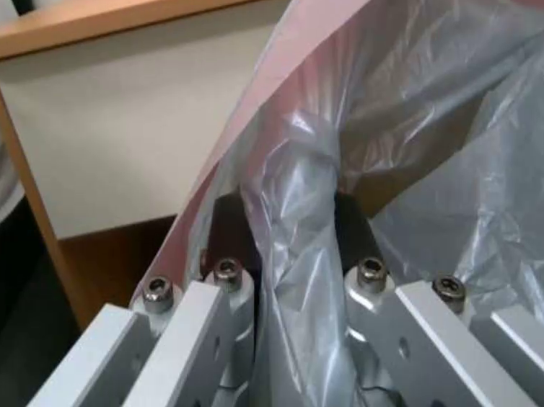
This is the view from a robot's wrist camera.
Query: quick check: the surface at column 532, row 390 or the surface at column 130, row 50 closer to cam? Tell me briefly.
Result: The surface at column 532, row 390.
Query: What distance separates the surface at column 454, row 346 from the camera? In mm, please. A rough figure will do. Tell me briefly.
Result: It's roughly 73 mm from the lens.
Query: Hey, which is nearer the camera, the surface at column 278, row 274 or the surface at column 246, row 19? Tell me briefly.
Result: Closer: the surface at column 278, row 274
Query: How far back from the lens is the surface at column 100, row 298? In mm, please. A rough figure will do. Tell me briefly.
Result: About 449 mm.
